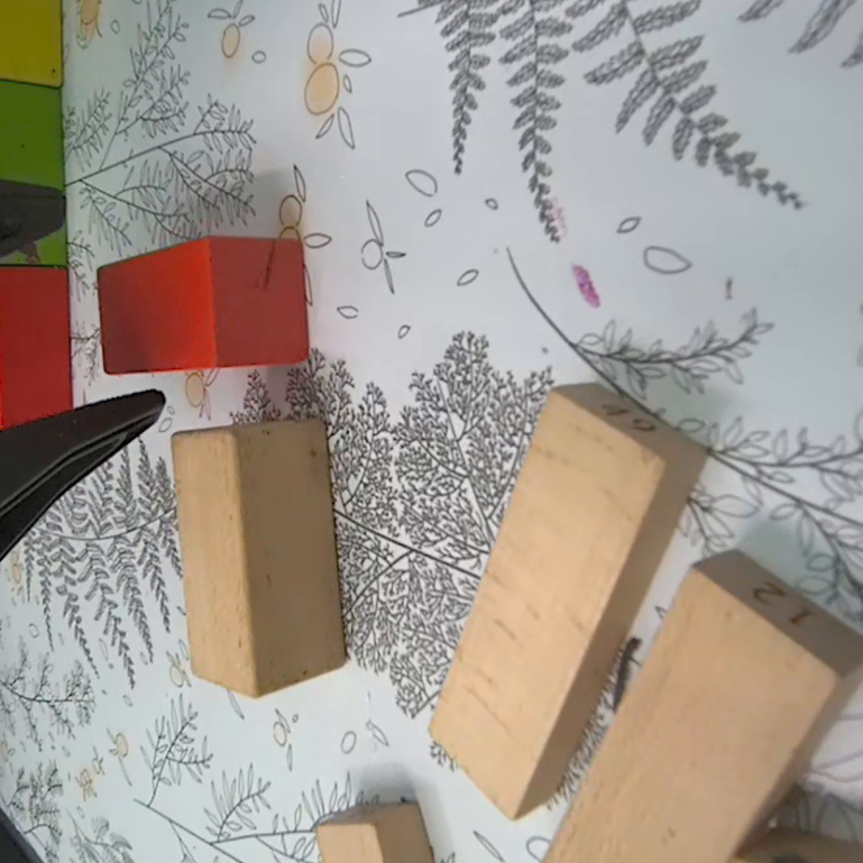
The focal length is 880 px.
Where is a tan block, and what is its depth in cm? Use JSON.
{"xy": [606, 478], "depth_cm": 14.6}
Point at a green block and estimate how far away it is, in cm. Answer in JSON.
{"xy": [5, 114], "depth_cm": 31.2}
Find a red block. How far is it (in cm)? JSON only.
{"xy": [206, 304], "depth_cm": 20.8}
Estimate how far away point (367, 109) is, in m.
0.203
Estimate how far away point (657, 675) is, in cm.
14.1
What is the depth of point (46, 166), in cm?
32.3
